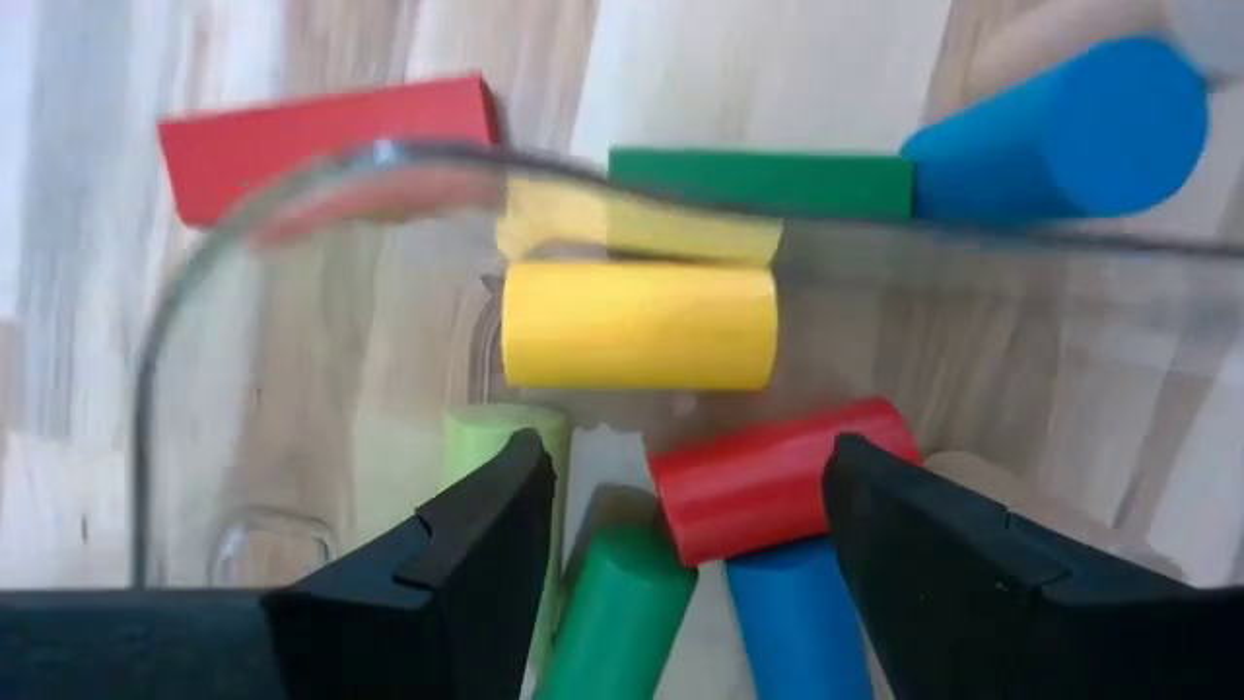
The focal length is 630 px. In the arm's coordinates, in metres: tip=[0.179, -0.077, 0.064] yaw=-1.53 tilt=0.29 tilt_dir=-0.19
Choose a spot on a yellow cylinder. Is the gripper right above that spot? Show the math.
Yellow cylinder: pixel (611, 323)
Where the gripper would land: (651, 412)
Error right in the image ~ -0.012 m
Error up in the image ~ 0.025 m
Image right, in the arm's axes = (cos(yaw), sin(yaw)) = (cos(-1.53), sin(-1.53)) = (0.041, -0.999)
Image up, in the arm's axes = (-sin(yaw), cos(yaw)) = (0.999, 0.041)
Move = error right * image right + error up * image up = -0.012 * (0.041, -0.999) + 0.025 * (0.999, 0.041) = (0.024, 0.013) m
New position = tip + move = (0.179, -0.077) + (0.024, 0.013) = (0.203, -0.064) m
Distance to move = sqrt(0.024**2 + 0.013**2) = 0.027 m
Lined up (within 0.02 m)? 0.027 >= 0.02, so no
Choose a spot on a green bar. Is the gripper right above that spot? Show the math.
Green bar: pixel (632, 590)
Where the gripper would land: (651, 412)
Error right in the image ~ -0.007 m
Error up in the image ~ -0.036 m
Image right, in the arm's axes = (cos(yaw), sin(yaw)) = (cos(-1.53), sin(-1.53)) = (0.041, -0.999)
Image up, in the arm's axes = (-sin(yaw), cos(yaw)) = (0.999, 0.041)
Move = error right * image right + error up * image up = -0.007 * (0.041, -0.999) + (-0.036) * (0.999, 0.041) = (-0.036, 0.006) m
New position = tip + move = (0.179, -0.077) + (-0.036, 0.006) = (0.143, -0.071) m
Distance to move = sqrt((-0.036)**2 + 0.006**2) = 0.036 m
Lined up (within 0.02 m)? 0.036 >= 0.02, so no
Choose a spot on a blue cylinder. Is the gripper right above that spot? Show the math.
Blue cylinder: pixel (1077, 146)
Where the gripper would land: (651, 412)
Error right in the image ~ 0.065 m
Error up in the image ~ 0.054 m
Image right, in the arm's axes = (cos(yaw), sin(yaw)) = (cos(-1.53), sin(-1.53)) = (0.041, -0.999)
Image up, in the arm's axes = (-sin(yaw), cos(yaw)) = (0.999, 0.041)
Move = error right * image right + error up * image up = 0.065 * (0.041, -0.999) + 0.054 * (0.999, 0.041) = (0.057, -0.063) m
New position = tip + move = (0.179, -0.077) + (0.057, -0.063) = (0.236, -0.140) m
Distance to move = sqrt(0.057**2 + (-0.063)**2) = 0.085 m
Lined up (within 0.02 m)? 0.085 >= 0.02, so no
